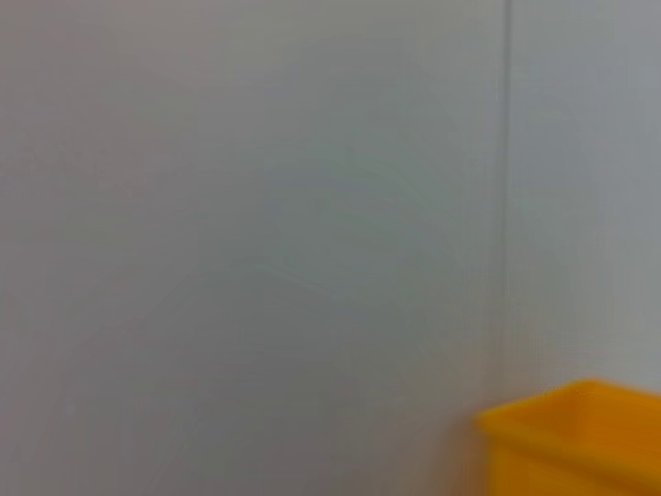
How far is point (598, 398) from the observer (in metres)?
0.511

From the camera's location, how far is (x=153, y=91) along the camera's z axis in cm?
29.5

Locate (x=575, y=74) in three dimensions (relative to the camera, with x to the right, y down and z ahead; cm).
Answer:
(21.9, -15.3, 55.3)

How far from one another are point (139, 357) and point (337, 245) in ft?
0.442

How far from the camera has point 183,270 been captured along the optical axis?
31.4 cm

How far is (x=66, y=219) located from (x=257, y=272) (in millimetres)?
105

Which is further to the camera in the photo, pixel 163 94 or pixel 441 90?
pixel 441 90

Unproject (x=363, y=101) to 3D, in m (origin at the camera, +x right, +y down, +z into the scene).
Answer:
(0.024, -0.091, 0.383)

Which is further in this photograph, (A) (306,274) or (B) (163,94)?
(A) (306,274)

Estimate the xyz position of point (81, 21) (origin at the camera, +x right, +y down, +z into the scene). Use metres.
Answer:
(-0.104, -0.098, 0.272)

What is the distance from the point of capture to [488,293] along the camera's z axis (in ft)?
1.616

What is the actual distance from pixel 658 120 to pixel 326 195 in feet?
1.586

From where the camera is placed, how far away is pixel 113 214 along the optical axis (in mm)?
288

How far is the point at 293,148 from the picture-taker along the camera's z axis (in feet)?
1.154

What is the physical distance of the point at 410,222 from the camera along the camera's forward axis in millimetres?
424

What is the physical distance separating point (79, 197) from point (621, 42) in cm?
53.8

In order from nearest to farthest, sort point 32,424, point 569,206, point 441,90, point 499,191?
point 32,424 < point 441,90 < point 499,191 < point 569,206

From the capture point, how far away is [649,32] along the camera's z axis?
64.4 cm

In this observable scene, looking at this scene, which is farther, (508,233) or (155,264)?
(508,233)

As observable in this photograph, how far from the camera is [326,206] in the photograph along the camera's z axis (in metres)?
0.371

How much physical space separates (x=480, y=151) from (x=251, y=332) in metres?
0.234

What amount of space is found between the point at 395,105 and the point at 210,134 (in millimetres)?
138

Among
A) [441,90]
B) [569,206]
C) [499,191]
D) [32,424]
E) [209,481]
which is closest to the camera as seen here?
[32,424]
